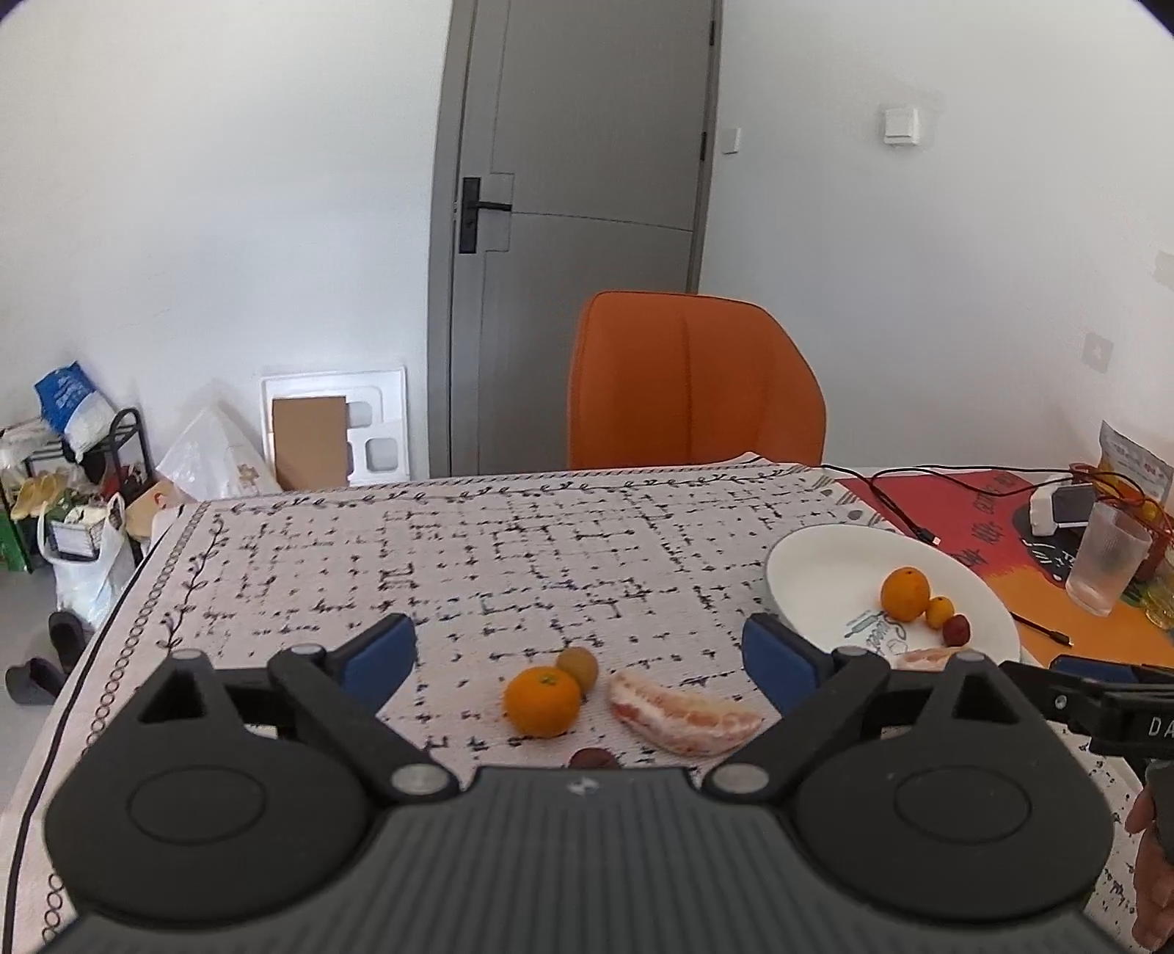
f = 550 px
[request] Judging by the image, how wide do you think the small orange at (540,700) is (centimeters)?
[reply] 3.9 centimeters
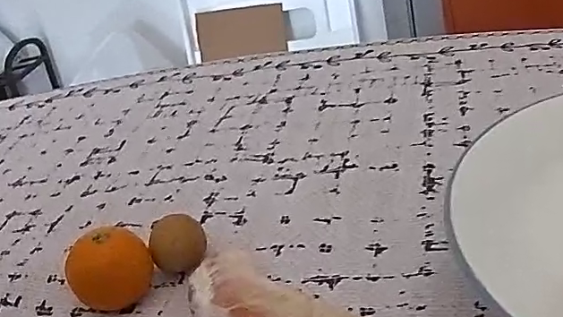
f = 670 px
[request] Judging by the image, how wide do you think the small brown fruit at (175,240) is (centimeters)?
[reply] 2.6 centimeters
